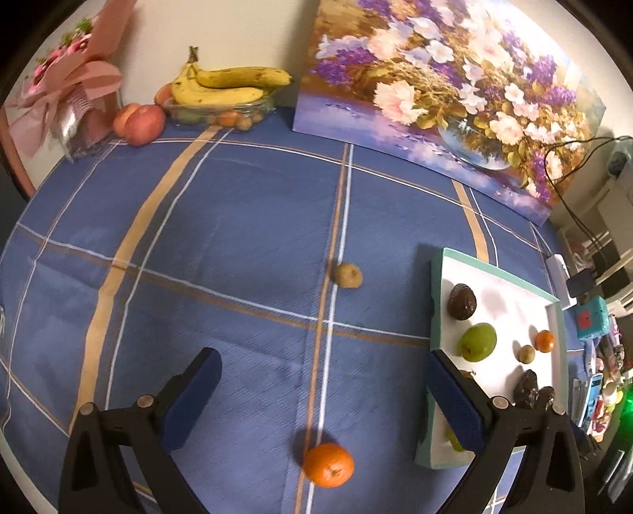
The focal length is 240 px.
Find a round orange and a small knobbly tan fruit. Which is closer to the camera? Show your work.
Round orange: pixel (328, 464), depth ≈ 13.7 cm
Small knobbly tan fruit: pixel (348, 275), depth ≈ 21.8 cm
Depths: 13.7 < 21.8
Closer: round orange
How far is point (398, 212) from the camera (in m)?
0.29
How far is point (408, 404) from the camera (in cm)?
19.2
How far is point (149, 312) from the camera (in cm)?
18.4
